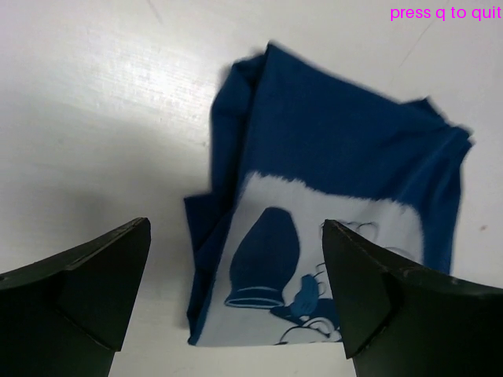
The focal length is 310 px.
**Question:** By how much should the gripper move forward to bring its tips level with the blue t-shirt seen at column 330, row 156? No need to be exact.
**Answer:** 9 centimetres.

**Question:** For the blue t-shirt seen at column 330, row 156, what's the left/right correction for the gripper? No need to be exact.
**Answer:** 7 centimetres to the right.

